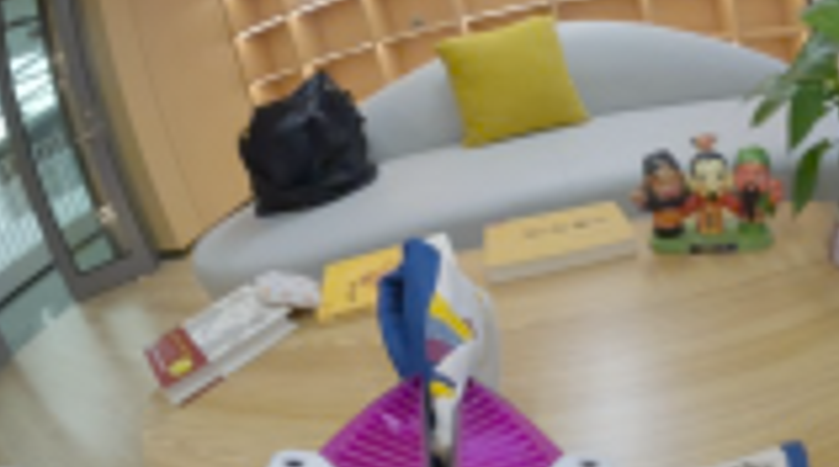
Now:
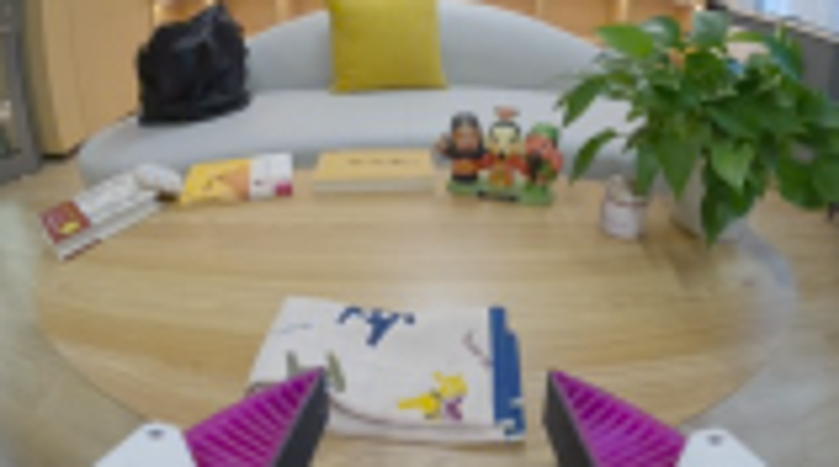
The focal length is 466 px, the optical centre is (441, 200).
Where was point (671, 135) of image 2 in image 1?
out of view
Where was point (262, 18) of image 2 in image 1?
[369, 81]
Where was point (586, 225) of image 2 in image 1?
[818, 263]
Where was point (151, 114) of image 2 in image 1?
[267, 204]
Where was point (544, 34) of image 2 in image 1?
[672, 39]
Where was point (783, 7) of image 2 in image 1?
out of view
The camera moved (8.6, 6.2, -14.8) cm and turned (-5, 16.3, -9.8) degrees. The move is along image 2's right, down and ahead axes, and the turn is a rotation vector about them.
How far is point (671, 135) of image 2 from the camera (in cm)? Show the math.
Same point in image 1: out of view, so can't triangulate
Depth by eye ≈ 51.6 cm
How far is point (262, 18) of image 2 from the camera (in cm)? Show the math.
Same point in image 1: (369, 81)
Lens distortion: too large to triangulate
Depth by eye ≈ 291.5 cm
